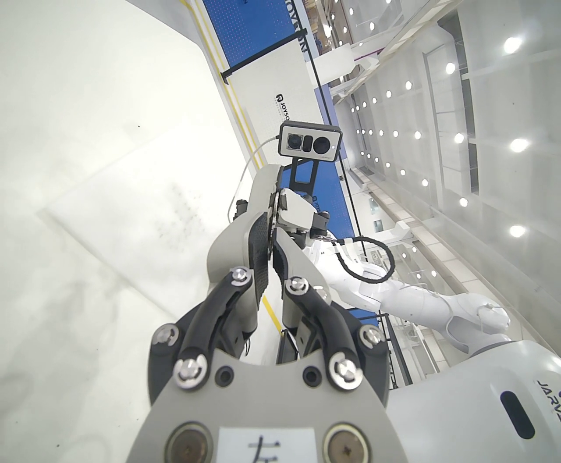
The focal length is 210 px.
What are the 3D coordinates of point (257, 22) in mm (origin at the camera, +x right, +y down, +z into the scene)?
(-183, -2485, 2357)

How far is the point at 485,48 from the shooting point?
266.1 centimetres

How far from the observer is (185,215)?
13.08 inches

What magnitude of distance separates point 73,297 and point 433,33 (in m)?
5.859

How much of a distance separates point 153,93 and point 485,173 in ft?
17.081

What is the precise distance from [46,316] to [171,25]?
2600 mm

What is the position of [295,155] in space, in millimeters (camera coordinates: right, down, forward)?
(25, -86, 238)

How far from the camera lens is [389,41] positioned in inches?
167.16

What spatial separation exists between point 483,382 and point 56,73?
0.733 m

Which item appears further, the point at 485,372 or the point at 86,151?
the point at 485,372

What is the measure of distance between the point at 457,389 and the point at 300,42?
3303mm

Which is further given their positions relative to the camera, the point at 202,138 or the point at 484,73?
the point at 484,73

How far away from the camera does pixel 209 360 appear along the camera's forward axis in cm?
6.2

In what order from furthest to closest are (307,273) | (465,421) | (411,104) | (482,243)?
(411,104) > (482,243) > (465,421) > (307,273)

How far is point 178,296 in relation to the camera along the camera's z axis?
0.925ft

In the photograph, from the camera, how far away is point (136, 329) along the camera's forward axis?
8.53 inches

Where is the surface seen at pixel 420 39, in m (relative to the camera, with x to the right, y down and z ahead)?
(2.899, -3.772, 3.750)

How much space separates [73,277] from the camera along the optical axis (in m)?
0.173

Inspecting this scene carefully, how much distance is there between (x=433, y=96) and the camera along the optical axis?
4.026 metres

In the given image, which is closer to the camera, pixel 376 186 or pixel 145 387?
pixel 145 387

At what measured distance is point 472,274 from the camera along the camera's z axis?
443.2 centimetres

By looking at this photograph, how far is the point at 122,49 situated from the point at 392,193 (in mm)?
6953

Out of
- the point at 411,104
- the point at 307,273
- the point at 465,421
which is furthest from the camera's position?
the point at 411,104
